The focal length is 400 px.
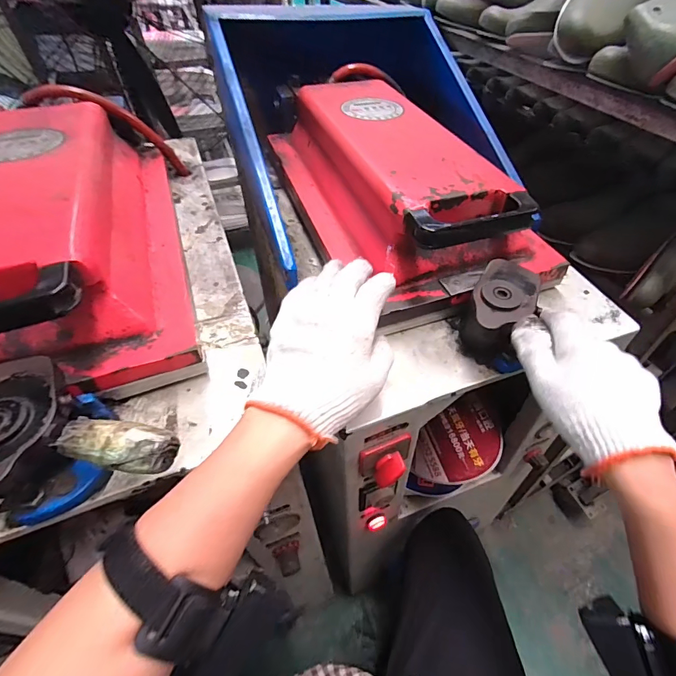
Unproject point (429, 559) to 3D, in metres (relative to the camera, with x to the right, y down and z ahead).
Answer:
(0.150, 0.347, 0.628)

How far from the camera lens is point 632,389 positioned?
0.989ft

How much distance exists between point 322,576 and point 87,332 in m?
0.78

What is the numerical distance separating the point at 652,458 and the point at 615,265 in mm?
406

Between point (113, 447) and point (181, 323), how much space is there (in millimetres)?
151

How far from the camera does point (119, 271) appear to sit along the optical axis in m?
0.43

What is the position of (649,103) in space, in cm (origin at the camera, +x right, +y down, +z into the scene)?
(38.1, -28.7, 42.8)

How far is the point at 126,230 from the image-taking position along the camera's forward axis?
19.49 inches

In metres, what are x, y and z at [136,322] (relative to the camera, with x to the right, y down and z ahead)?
(-0.192, -0.017, 0.412)

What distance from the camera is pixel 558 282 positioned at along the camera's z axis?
0.49m

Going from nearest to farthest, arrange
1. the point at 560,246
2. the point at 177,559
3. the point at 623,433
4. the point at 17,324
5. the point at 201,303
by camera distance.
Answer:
the point at 177,559 < the point at 623,433 < the point at 17,324 < the point at 201,303 < the point at 560,246

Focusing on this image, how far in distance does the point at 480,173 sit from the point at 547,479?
3.069ft

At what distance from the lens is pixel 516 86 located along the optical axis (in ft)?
3.14

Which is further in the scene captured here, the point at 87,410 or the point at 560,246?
the point at 560,246

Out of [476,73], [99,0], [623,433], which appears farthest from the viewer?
[476,73]

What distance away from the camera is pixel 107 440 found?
0.31 meters

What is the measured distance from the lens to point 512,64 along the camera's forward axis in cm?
59.3

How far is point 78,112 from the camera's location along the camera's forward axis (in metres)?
0.58

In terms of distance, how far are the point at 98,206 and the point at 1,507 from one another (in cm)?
29.4

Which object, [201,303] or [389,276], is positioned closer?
[389,276]

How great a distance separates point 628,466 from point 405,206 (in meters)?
0.30

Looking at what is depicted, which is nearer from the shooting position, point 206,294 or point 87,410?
point 87,410

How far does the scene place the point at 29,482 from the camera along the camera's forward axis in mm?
336
